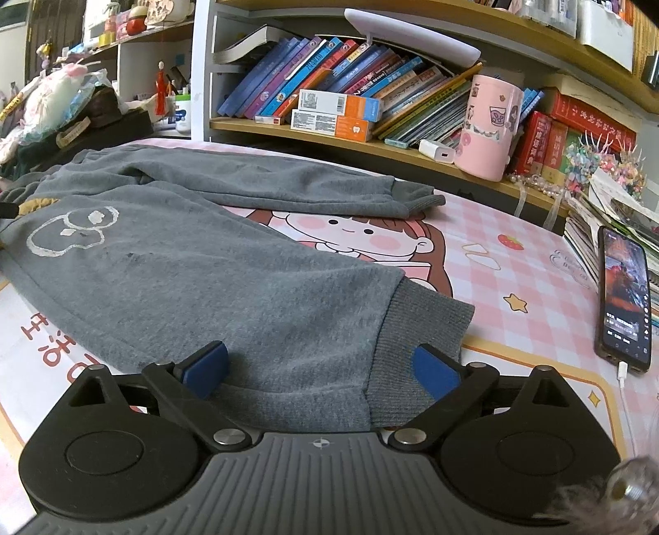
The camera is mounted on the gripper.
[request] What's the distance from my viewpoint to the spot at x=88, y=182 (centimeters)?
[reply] 29.9 centimeters, roughly.
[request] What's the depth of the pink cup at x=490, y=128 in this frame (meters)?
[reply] The camera is 0.361 meters from the pink cup at x=490, y=128.
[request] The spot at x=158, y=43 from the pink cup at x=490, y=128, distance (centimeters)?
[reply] My estimate is 99.3 centimeters.
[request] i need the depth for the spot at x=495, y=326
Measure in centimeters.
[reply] It's roughly 19.8 centimeters from the lens.
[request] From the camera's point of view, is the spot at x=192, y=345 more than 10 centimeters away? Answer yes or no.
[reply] Yes.
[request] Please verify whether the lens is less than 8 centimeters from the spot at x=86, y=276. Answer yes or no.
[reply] No.
